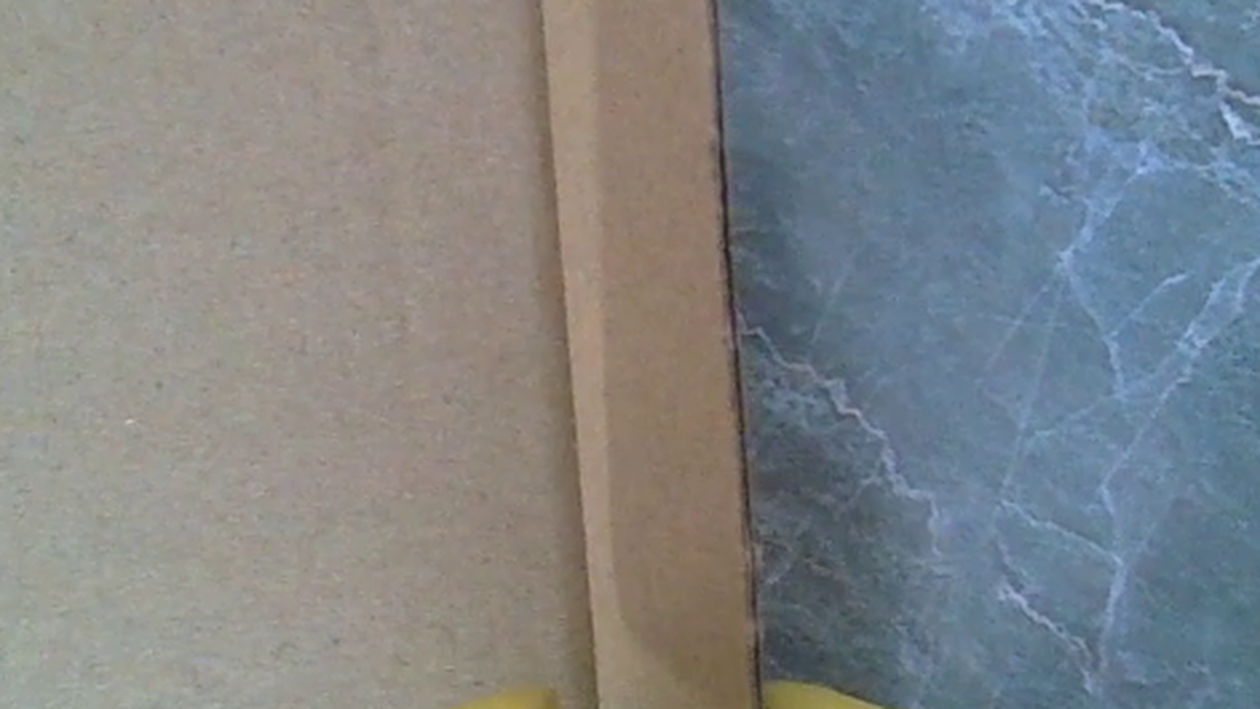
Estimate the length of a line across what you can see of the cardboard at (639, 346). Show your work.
Actual span ≈ 1.4 cm
Edge pixels: (570, 352), (730, 340)
Apparent span = √((730 - 570)² + (352 - 340)²) = 160 px
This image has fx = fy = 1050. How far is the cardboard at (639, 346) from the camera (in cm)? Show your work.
Distance from the camera = focal length · actual span / apparent span = 1050 · 1.4 / 160 = 9.2 cm
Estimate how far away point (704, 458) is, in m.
0.084
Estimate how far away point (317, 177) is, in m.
0.107
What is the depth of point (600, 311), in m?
0.086
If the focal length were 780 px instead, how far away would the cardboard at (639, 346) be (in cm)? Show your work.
Distance from the camera = focal length · actual span / apparent span = 780 · 1.4 / 160 = 6.8 cm
